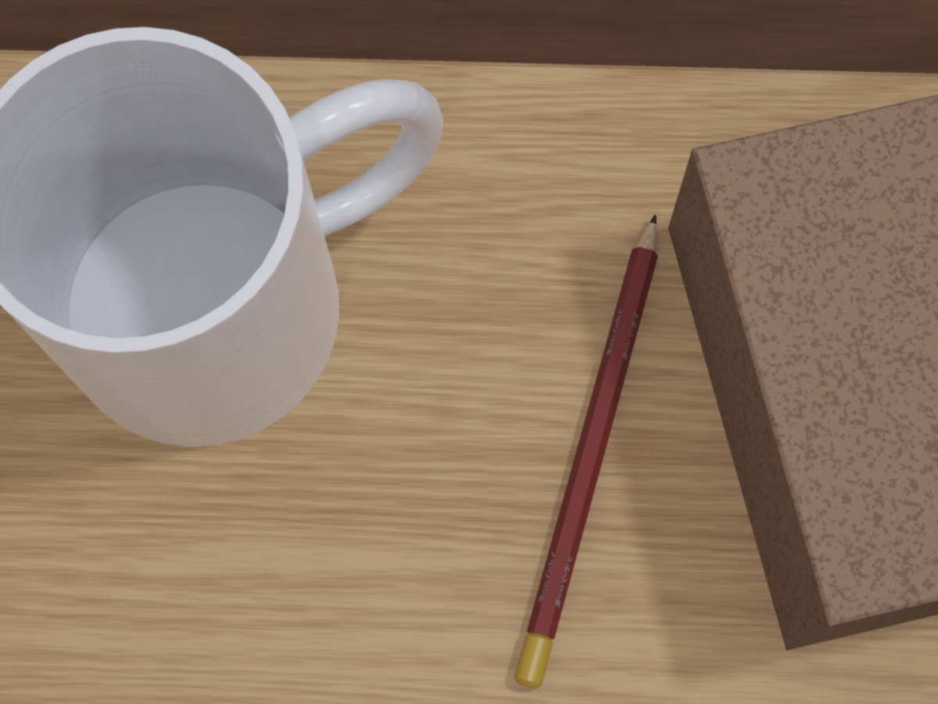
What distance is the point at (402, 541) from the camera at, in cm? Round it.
43
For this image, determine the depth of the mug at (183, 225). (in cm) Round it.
45
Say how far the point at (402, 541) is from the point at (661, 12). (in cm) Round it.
108
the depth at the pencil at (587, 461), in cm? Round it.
42
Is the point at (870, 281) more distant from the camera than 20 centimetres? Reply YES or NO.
YES
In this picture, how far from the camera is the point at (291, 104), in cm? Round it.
46
